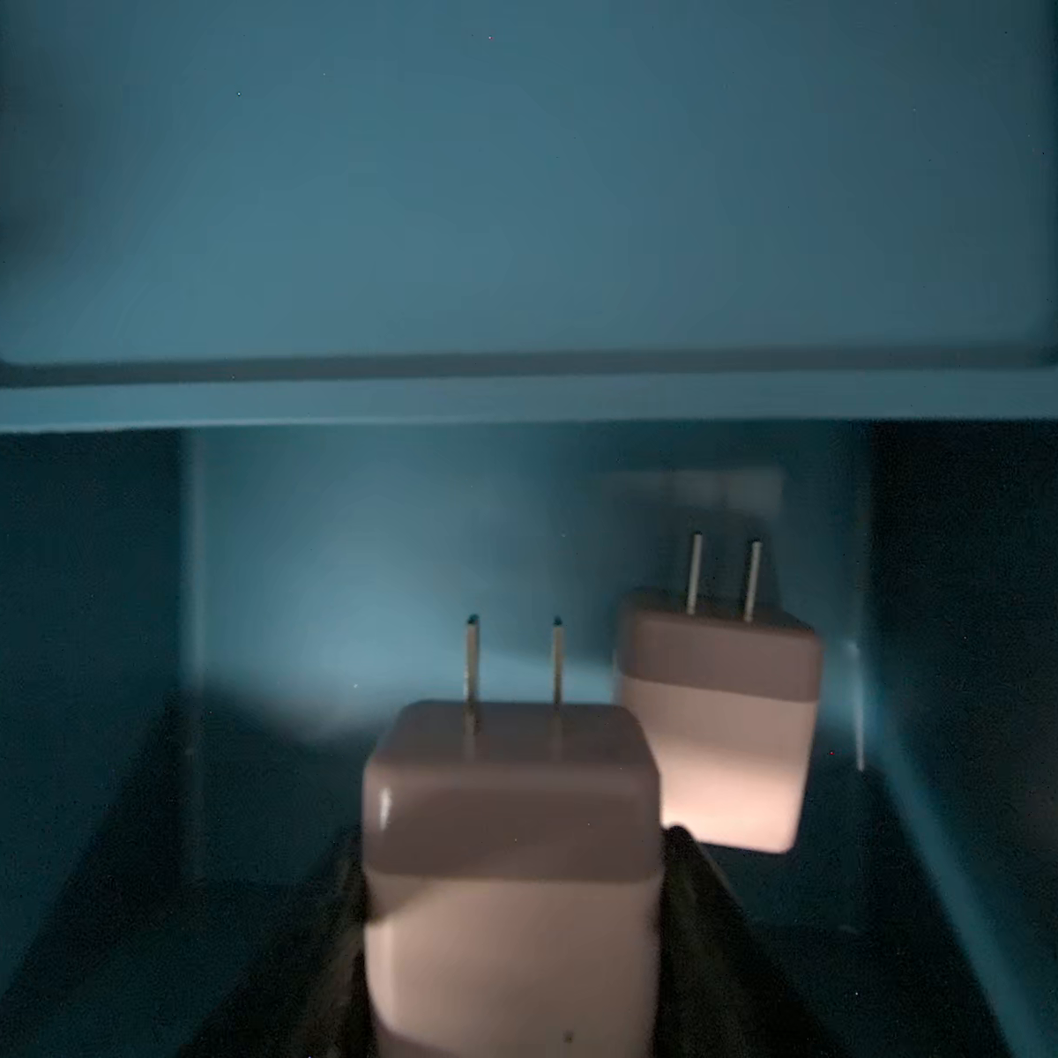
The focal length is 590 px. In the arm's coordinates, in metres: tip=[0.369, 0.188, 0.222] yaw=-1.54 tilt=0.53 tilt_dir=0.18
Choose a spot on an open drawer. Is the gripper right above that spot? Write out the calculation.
Open drawer: at (84, 733)
Going straight down, the gripper lands at: (530, 861)
Gap right in the picture ≈ -0.107 m
Gap up in the picture ≈ 0.006 m
Picture right, in the arm's axes = (cos(yaw), sin(yaw)) = (cos(-1.54), sin(-1.54)) = (0.031, -1.000)
Picture up, in the arm's axes = (-sin(yaw), cos(yaw)) = (1.000, 0.031)
Move = gap right × picture right + gap up × picture up = -0.107 × (0.031, -1.000) + 0.006 × (1.000, 0.031) = (0.003, 0.107) m
Goal = tip + move = (0.369, 0.188) + (0.003, 0.107) = (0.372, 0.295) m
Distance to move = √(0.003² + 0.107²) = 0.107 m
Lined up (within 0.02 m)? 0.107 ≥ 0.02, so no
